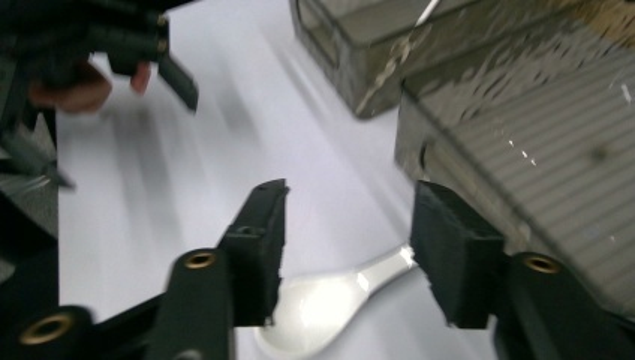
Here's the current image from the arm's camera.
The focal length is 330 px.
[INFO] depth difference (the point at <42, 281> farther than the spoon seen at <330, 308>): 10.8 centimetres
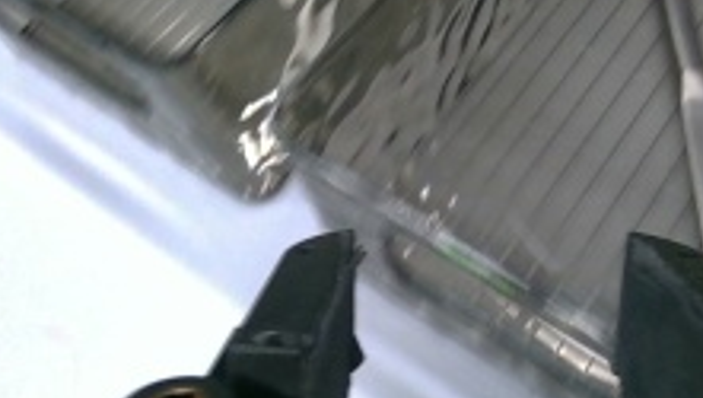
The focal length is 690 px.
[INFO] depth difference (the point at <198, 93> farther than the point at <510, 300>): 4.1 centimetres
